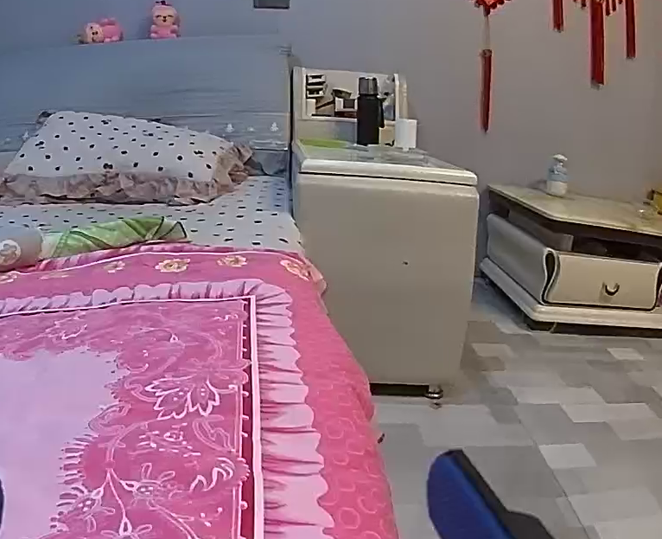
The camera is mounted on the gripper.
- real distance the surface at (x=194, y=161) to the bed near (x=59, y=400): 1.3 m
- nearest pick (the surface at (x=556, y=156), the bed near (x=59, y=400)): The bed near (x=59, y=400)
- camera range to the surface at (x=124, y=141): 1.6 m
